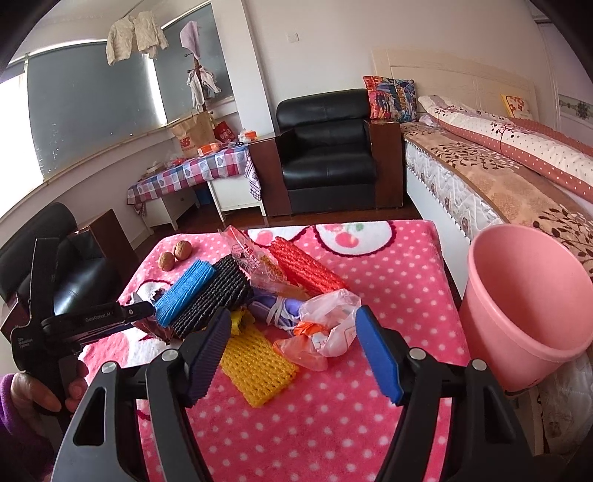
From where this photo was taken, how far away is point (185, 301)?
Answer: 21.9 centimeters
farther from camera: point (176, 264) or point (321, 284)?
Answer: point (176, 264)
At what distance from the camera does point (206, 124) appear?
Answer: 164.9 centimeters
